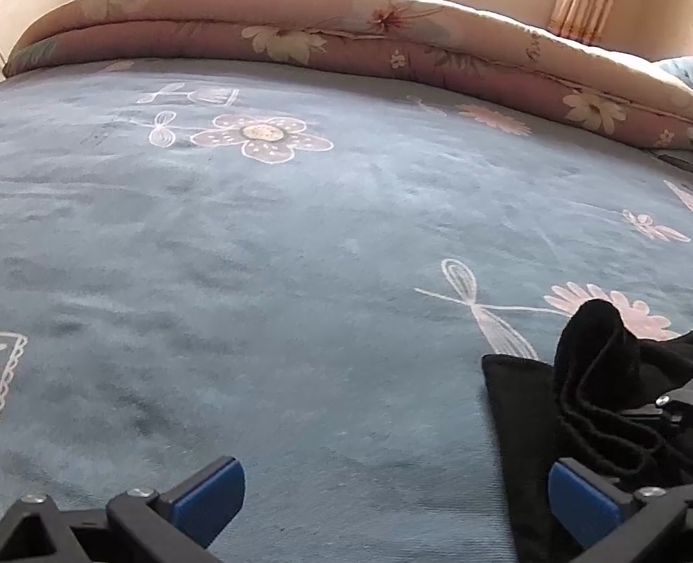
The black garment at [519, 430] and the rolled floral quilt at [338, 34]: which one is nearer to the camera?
The black garment
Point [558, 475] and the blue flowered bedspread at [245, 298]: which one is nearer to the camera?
Point [558, 475]
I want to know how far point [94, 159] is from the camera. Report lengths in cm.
50.7 centimeters
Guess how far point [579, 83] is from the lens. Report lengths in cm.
100.1 centimeters
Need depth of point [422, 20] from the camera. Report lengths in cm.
96.7 centimeters
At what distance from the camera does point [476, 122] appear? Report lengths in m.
0.828 meters
